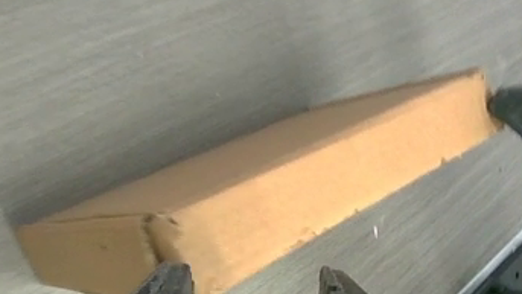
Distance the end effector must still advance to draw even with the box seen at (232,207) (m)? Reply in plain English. Only counting the approach direction, the box seen at (232,207) is forward of the fingertip plane by 0.040 metres.
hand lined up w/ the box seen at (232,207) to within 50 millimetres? Yes
